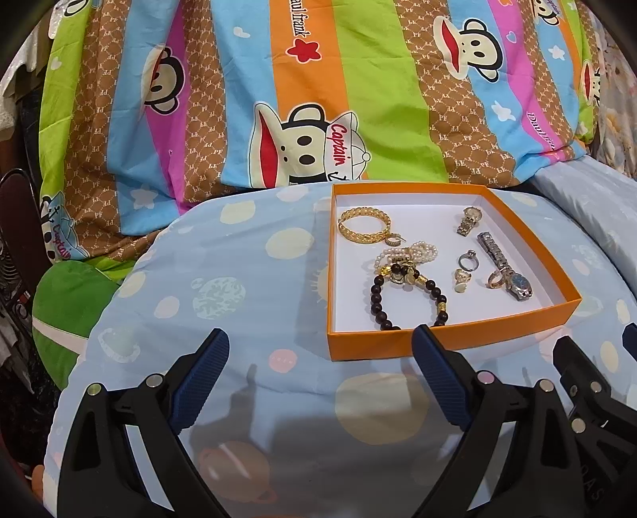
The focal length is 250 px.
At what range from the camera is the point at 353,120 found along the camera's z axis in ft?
1.253

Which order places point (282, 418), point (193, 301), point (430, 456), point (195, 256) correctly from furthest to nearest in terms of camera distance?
point (195, 256), point (193, 301), point (282, 418), point (430, 456)

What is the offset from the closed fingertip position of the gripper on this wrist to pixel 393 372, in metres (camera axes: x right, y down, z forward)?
(0.047, 0.036, 0.005)

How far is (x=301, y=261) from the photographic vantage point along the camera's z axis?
0.229 m

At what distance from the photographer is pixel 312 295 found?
0.644 ft

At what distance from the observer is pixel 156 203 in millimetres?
453

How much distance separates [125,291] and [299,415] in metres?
0.246

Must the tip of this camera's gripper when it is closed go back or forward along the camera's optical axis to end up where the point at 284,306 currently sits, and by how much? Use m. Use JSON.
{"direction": "forward", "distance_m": 0.059}

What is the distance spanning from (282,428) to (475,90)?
2.076 ft

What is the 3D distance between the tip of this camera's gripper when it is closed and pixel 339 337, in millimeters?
14

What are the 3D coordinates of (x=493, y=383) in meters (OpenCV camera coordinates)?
(0.061, 0.043, 0.061)

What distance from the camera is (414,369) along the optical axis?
13.4cm

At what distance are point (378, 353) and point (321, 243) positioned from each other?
0.136 meters

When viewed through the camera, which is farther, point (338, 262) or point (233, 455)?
point (338, 262)

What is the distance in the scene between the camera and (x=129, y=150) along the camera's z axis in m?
0.354

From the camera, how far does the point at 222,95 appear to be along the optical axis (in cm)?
39.2

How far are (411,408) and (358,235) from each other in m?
0.164

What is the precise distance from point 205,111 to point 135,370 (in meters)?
0.512

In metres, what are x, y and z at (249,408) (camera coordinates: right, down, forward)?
(-0.043, 0.093, 0.127)

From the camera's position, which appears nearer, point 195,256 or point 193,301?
point 193,301

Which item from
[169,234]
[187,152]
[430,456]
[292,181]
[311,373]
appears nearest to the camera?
[430,456]

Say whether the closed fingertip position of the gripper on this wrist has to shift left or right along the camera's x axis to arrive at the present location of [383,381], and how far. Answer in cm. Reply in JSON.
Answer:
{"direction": "right", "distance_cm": 4.0}

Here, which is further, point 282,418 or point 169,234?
point 169,234

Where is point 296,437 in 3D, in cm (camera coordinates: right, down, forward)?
(-1.2, 10.1, 11.2)

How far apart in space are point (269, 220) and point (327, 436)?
0.788ft

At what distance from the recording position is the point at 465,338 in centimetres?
12.7

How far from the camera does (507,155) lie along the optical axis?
1.023 ft
